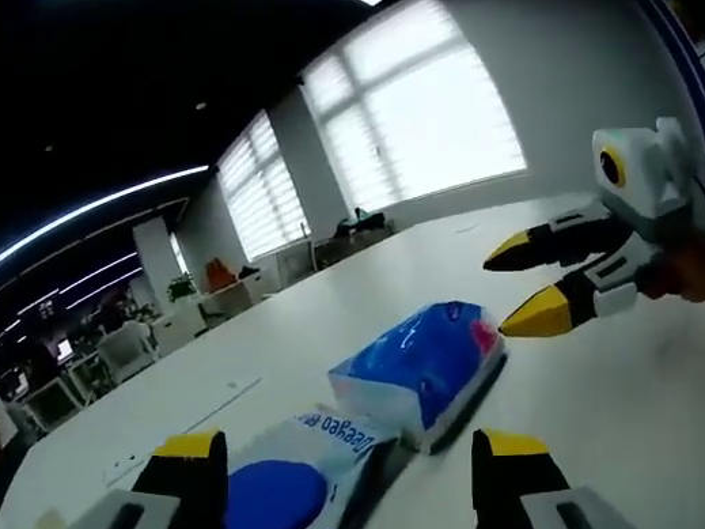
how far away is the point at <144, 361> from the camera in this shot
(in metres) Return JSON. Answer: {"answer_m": 2.04}
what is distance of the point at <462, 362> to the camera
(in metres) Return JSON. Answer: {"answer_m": 0.20}
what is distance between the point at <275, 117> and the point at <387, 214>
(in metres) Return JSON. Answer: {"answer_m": 2.14}
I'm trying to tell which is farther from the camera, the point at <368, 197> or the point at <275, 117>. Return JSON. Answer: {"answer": "point at <275, 117>"}
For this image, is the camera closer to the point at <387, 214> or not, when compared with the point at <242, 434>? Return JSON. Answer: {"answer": false}
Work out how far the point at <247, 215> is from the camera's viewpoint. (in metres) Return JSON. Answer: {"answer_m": 4.54}
